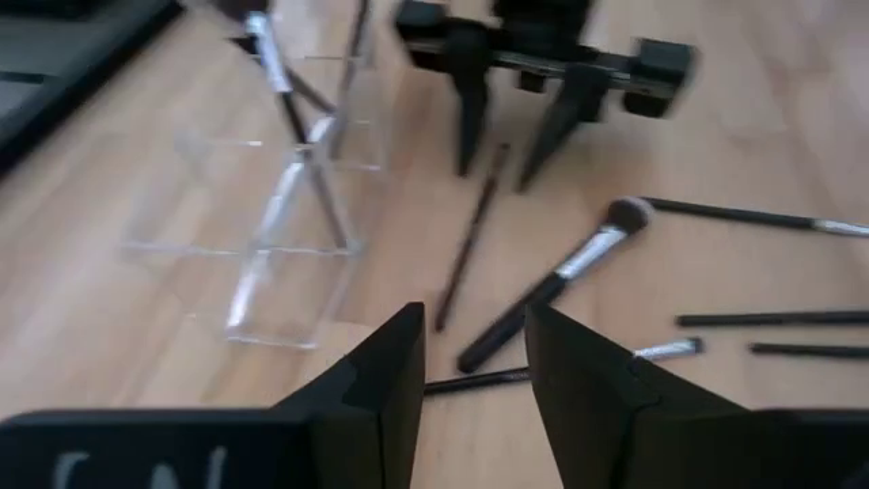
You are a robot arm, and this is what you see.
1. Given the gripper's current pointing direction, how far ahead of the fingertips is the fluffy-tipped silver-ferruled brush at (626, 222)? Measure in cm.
Approx. 12.7 centimetres.
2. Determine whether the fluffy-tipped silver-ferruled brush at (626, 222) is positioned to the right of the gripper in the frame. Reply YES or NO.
YES.
